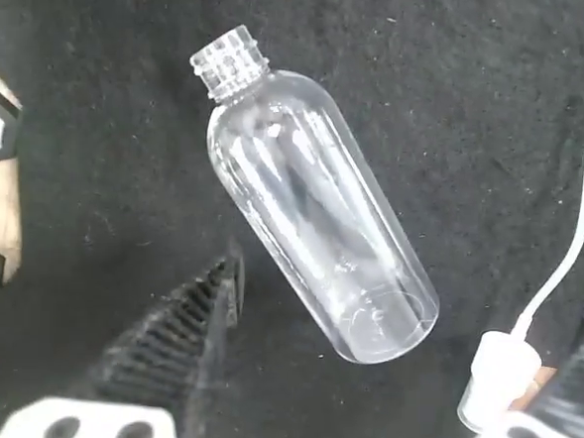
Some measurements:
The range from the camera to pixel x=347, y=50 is 155 millimetres.
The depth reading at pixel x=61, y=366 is 183 millimetres.
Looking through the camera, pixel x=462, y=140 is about 170 millimetres away.
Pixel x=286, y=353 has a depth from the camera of 193 millimetres.
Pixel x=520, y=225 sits 186 millimetres from the camera.
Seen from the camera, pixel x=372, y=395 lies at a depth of 206 millimetres.
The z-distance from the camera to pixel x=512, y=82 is 165 millimetres.
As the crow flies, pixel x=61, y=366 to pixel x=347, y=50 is 165 millimetres.
